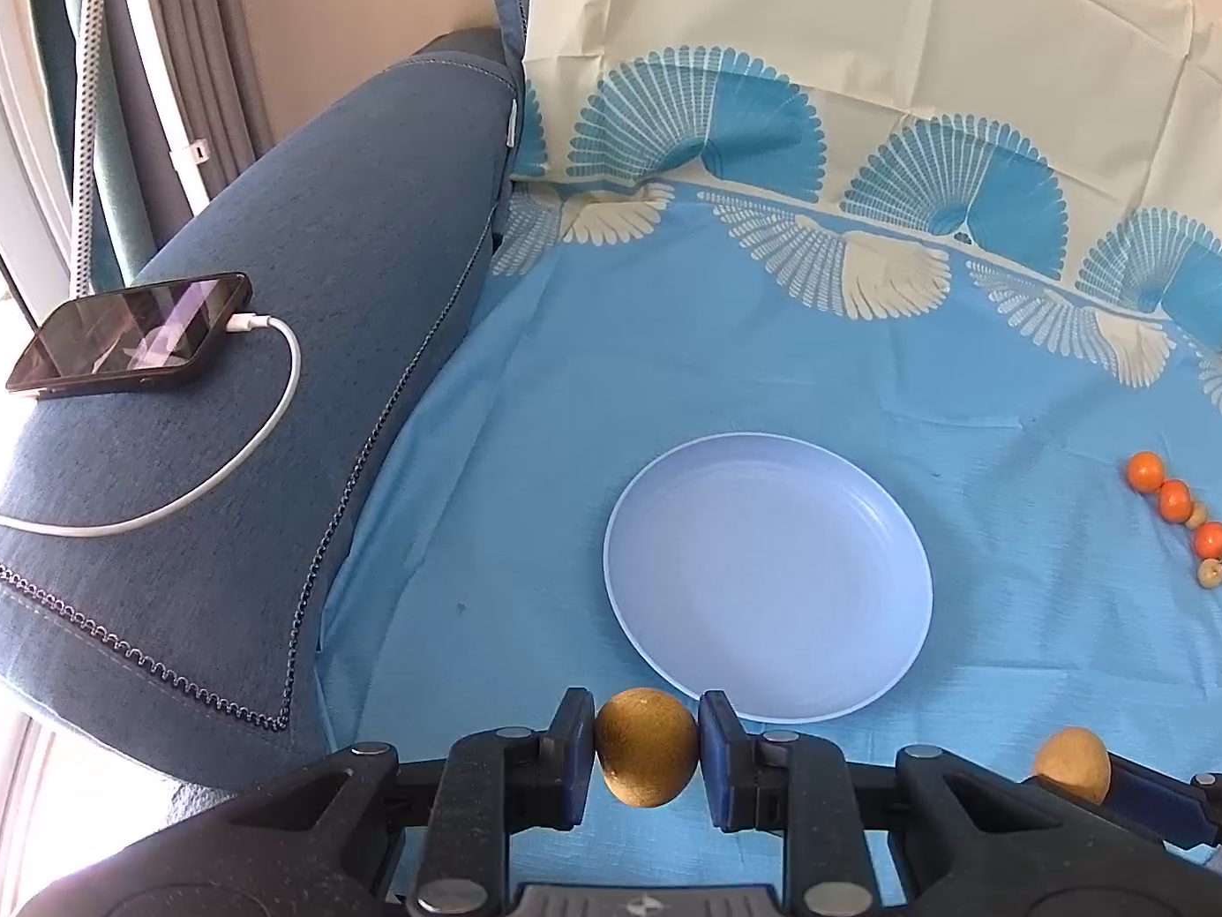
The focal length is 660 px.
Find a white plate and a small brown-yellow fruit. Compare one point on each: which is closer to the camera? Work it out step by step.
White plate: at (763, 572), depth ≈ 38.2 cm
Small brown-yellow fruit: at (646, 731), depth ≈ 12.8 cm
Depths: 12.8 < 38.2
Answer: small brown-yellow fruit
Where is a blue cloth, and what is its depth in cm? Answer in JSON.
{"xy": [469, 604], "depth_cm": 35.7}
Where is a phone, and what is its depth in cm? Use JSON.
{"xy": [146, 337], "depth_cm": 23.9}
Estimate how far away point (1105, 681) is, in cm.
35.2
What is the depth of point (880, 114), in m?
0.51
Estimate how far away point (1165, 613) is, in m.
0.39
